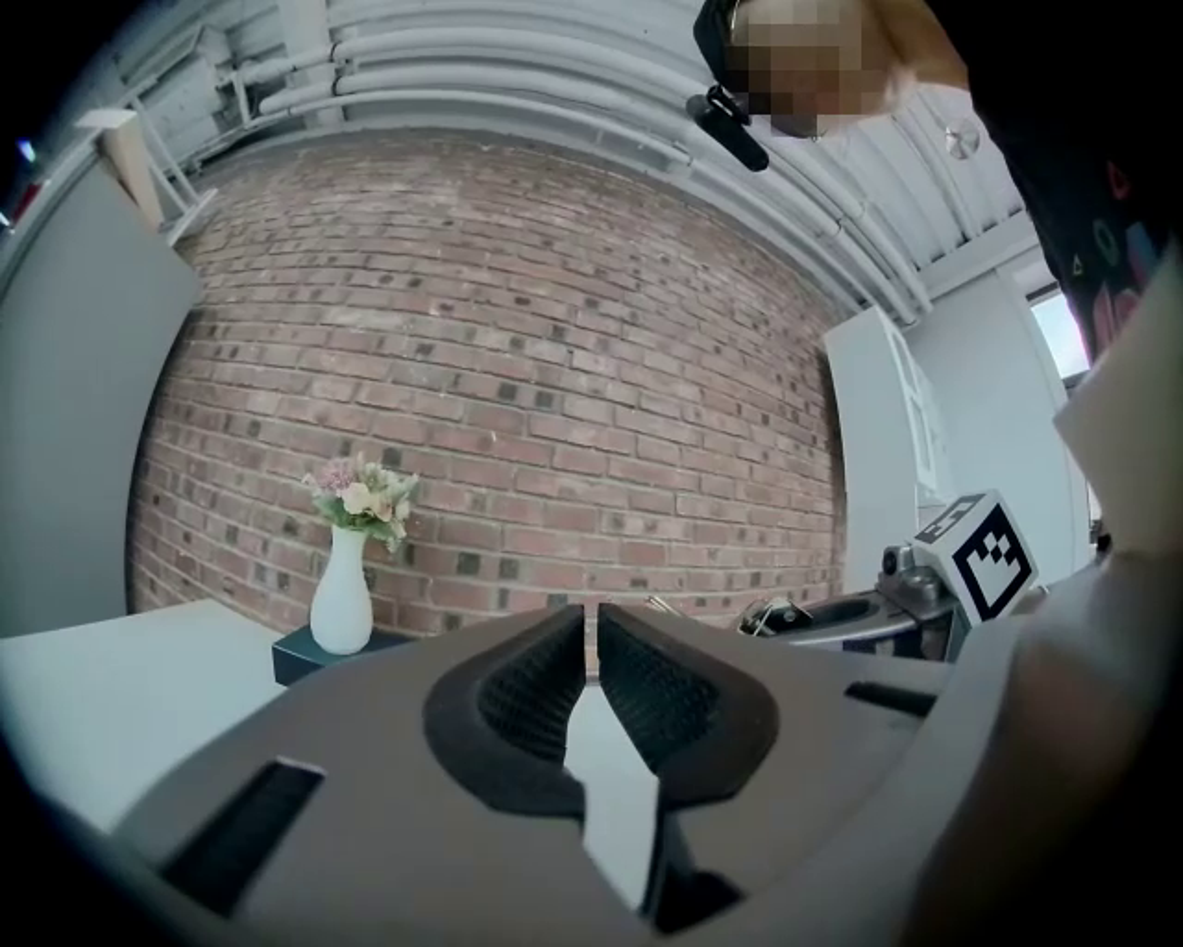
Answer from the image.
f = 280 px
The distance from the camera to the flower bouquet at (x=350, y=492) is thirty-two centimetres.
